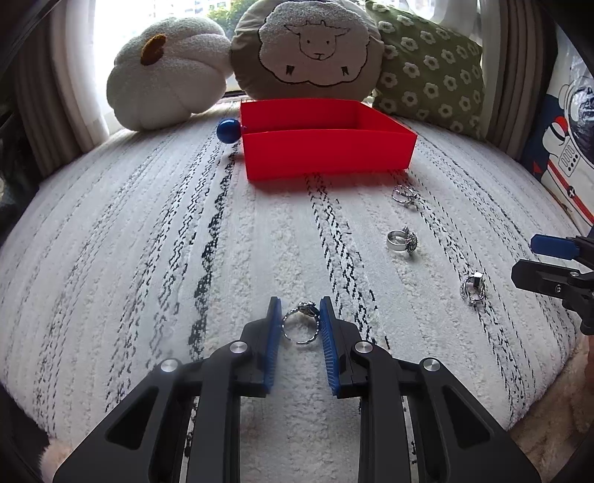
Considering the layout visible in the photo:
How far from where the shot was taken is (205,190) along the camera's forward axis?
0.717ft

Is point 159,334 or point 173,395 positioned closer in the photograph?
point 173,395

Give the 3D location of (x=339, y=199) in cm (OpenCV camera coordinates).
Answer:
(4.1, -4.5, 20.8)

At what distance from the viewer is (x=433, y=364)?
63 mm

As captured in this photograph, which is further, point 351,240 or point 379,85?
point 379,85

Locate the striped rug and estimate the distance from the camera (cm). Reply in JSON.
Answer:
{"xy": [149, 260], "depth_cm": 15.5}

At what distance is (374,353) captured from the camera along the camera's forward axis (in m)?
0.07

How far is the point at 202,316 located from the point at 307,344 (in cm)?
6.5

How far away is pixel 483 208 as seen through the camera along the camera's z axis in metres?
0.22

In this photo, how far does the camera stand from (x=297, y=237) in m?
0.17

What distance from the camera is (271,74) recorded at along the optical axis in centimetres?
38.2

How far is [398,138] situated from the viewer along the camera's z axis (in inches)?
8.49

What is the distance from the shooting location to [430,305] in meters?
0.13

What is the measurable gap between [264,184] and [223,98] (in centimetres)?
50.2

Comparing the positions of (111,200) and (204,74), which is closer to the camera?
(111,200)

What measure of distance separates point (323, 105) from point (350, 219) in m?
0.25

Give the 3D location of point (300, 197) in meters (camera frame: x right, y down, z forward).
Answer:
(0.005, -0.047, 0.210)

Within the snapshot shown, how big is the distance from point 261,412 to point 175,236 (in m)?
0.15
